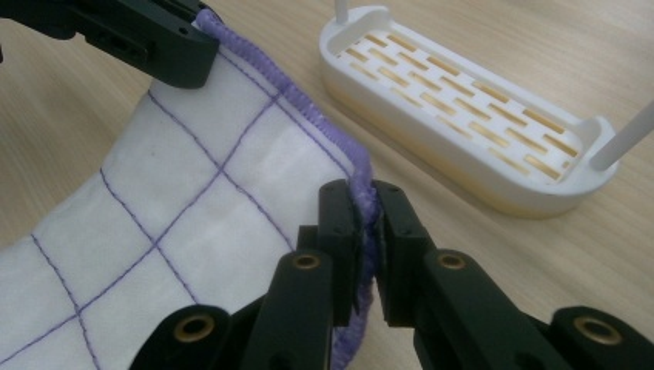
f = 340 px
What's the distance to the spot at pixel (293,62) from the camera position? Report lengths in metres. roughly 0.228 m
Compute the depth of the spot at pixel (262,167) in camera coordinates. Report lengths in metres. roughly 0.109 m
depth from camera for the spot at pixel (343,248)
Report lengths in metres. roughly 0.070 m
